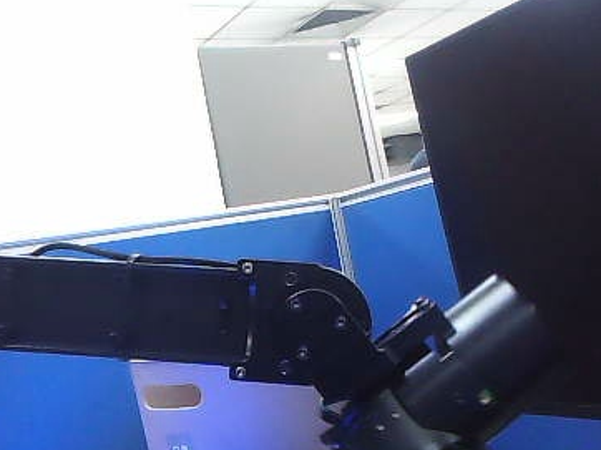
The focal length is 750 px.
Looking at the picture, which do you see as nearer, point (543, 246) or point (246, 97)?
point (543, 246)

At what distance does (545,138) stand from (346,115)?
1894 mm

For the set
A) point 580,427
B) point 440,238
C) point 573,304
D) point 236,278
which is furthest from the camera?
point 440,238

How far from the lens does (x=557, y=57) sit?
61.5 centimetres

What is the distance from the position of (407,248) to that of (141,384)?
52.6cm

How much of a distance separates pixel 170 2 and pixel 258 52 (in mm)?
308

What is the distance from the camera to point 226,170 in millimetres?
2227

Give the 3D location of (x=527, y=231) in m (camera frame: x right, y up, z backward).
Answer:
(0.198, -0.006, -0.667)

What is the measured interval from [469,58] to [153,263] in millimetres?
409

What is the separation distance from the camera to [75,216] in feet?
6.671

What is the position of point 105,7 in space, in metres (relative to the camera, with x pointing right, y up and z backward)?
(-0.570, 0.636, -2.188)

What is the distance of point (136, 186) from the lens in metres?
2.140

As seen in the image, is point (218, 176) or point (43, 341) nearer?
point (43, 341)

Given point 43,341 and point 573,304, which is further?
point 573,304

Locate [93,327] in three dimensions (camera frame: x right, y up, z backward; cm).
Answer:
(-10.6, -5.3, -38.7)

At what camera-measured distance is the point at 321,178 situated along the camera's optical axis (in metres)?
2.412

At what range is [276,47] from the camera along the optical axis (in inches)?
94.06

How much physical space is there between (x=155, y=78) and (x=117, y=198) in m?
0.391

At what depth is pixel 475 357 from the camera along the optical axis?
0.366m

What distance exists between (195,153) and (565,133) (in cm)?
172.4

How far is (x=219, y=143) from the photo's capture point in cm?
222.8

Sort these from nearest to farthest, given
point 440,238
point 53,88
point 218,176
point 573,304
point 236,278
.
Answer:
point 236,278 < point 573,304 < point 440,238 < point 53,88 < point 218,176

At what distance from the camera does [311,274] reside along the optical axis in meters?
0.380
